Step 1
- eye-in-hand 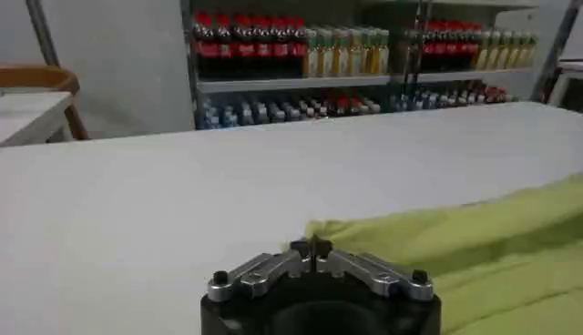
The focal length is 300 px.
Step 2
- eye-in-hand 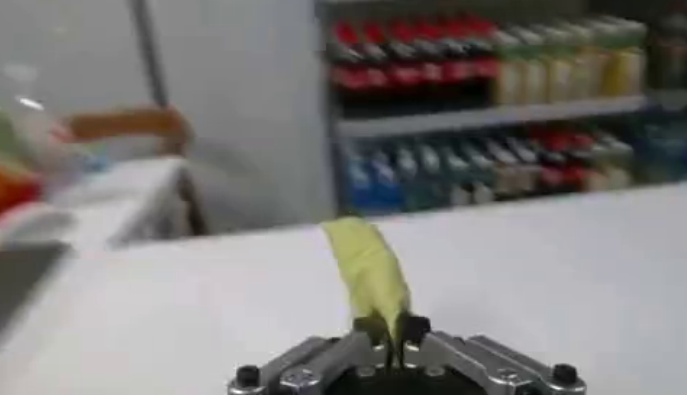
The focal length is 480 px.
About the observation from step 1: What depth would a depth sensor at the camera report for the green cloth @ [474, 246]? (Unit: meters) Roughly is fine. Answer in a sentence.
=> I'd say 0.26 m.
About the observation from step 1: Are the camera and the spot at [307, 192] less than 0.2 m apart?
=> no
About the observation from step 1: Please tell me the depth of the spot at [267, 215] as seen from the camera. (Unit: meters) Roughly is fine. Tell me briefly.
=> Roughly 0.33 m.
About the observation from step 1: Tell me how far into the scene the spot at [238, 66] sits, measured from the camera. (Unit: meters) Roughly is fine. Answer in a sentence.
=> I'd estimate 1.24 m.
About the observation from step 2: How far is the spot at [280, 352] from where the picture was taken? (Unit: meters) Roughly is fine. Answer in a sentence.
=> Its depth is about 0.44 m.
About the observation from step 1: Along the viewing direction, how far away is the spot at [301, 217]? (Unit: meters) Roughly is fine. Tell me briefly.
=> About 0.33 m.
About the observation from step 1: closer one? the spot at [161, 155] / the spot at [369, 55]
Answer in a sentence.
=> That's the spot at [161, 155].
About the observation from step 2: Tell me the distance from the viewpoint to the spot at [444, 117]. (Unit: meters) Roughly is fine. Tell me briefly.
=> Maybe 1.32 m.
